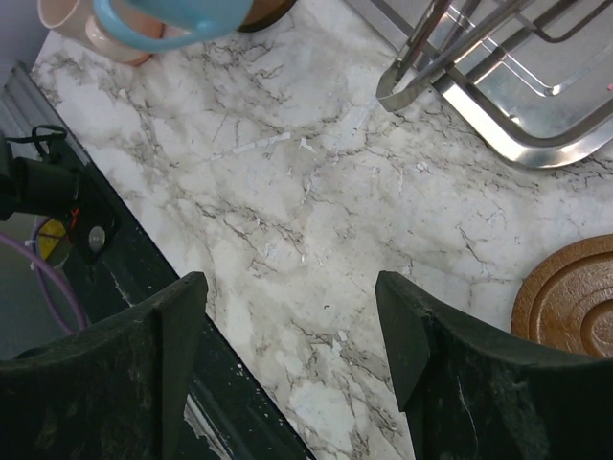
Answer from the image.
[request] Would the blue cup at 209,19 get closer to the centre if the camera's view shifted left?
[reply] Yes.
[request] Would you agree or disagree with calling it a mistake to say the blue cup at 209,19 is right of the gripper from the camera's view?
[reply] Agree.
